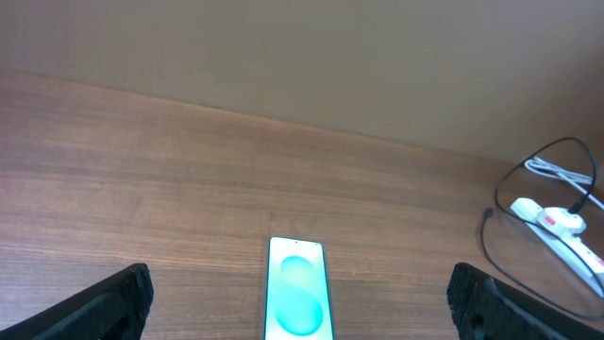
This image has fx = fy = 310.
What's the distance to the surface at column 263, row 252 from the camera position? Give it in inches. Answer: 14.5 inches.
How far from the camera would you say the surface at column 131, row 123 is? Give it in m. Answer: 0.505 metres.
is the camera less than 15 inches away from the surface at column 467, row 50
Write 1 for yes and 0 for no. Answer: 0
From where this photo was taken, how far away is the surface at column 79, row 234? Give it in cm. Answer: 32.0 centimetres.
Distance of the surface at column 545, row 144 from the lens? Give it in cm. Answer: 80.4 centimetres.
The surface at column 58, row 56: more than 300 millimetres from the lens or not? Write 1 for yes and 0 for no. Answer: 1
